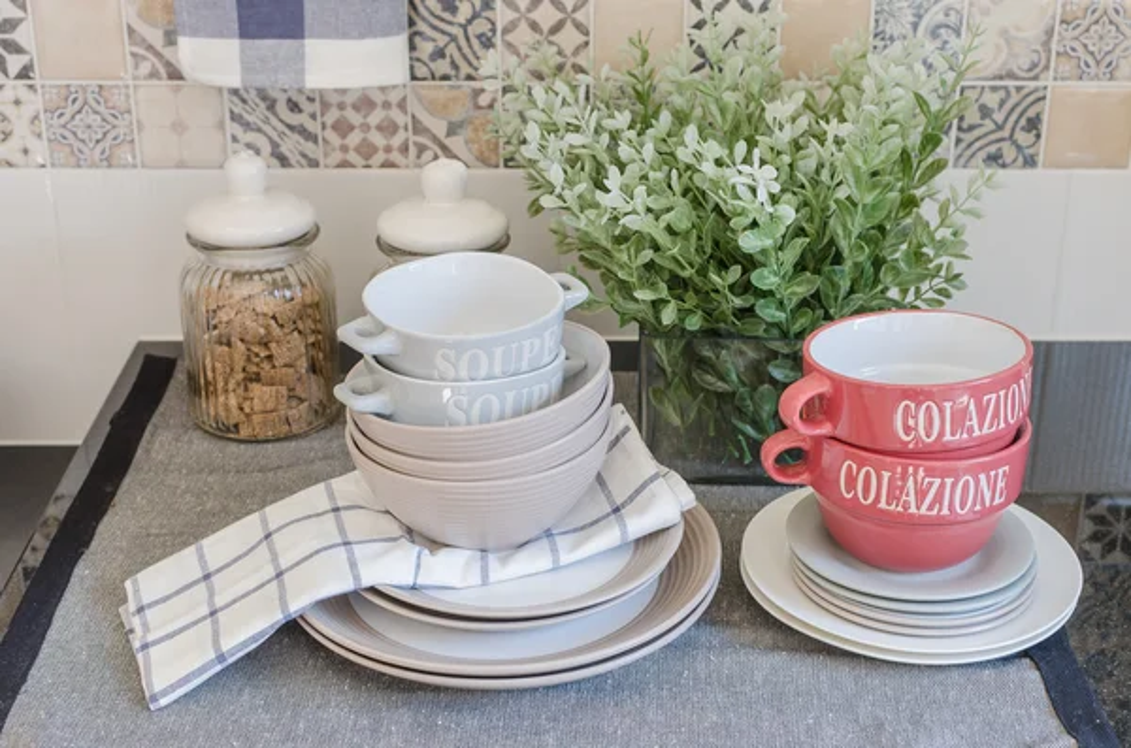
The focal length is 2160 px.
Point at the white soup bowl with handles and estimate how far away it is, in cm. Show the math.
Pixel: (464, 317)
Opposite edges: (338, 328), (587, 296)
Apparent size = √((587 − 338)² + (328 − 296)²) = 251 px
Physical size ≈ 16.6 cm
Depth = focal length × physical size / apparent size = 2160 × 16.6 / 251 = 142.9 cm
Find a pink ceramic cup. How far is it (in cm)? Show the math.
Pixel: (901, 479)
Opposite edges: (762, 464), (1020, 488)
Apparent size = √((1020 − 762)² + (488 − 464)²) = 259 px
Physical size ≈ 16.1 cm
Depth = focal length × physical size / apparent size = 2160 × 16.1 / 259 = 134.3 cm
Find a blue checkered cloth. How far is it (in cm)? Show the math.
Pixel: (353, 558)
Opposite edges: (127, 620), (681, 479)
Apparent size = √((681 − 127)² + (620 − 479)²) = 572 px
Physical size ≈ 36.9 cm
Depth = focal length × physical size / apparent size = 2160 × 36.9 / 572 = 139.3 cm
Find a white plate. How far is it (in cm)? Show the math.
Pixel: (513, 679)
Opposite edges: (317, 641), (698, 618)
Apparent size = √((698 − 317)² + (641 − 618)²) = 382 px
Physical size ≈ 23.1 cm
Depth = focal length × physical size / apparent size = 2160 × 23.1 / 382 = 130.6 cm
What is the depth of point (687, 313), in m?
1.536
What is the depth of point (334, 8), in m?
1.663
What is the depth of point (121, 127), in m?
1.776
